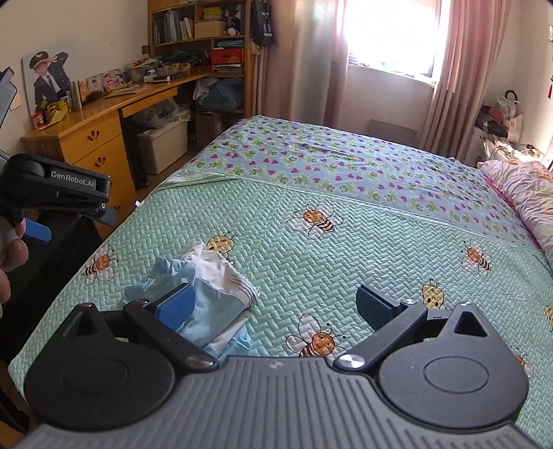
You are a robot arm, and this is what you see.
Q: From the camera's point of view, which is nearer: the spot at <419, 145> or the spot at <288, 286>?
A: spot at <288, 286>
Q: What is the depth value of the spot at <443, 149>, in feet? Digits only.
A: 6.5
Q: need distance the spot at <288, 286> to the spot at <443, 149>
Report lengths in feet. Digits only.
A: 7.2
Q: Please report the distance between the lens and the spot at <370, 71>. Report lengths in feet. Digits only.
A: 6.2
Q: What depth does the camera see the spot at <438, 141> at, in feet? Digits only.
A: 6.5
